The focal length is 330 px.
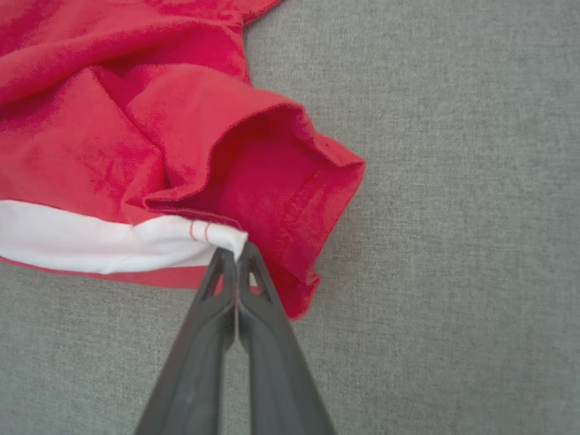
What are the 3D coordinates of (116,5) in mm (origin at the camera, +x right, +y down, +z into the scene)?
(-94, -116, 167)

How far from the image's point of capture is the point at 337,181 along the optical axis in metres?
0.125

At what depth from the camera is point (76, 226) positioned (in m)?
0.131

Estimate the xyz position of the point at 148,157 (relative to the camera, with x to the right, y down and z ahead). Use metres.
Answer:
(-0.057, -0.024, 0.129)

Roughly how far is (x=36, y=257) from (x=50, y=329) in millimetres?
38

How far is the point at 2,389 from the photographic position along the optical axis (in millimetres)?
152

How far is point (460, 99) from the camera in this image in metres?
0.146

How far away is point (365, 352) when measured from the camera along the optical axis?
13.3cm

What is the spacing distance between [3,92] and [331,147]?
15.4 cm

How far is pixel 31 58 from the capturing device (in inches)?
5.34

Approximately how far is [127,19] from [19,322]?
0.542 feet

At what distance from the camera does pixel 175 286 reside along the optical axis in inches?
5.50

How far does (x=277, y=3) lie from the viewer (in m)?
0.166

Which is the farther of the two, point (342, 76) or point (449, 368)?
point (342, 76)

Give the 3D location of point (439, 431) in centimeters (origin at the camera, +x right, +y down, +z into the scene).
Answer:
(5.5, 8.0, 13.0)

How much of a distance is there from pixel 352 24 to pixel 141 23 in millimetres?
99

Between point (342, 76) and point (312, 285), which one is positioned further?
point (342, 76)

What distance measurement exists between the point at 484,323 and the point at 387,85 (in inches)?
4.06

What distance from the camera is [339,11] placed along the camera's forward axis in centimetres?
16.4

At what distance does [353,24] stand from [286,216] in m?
0.104
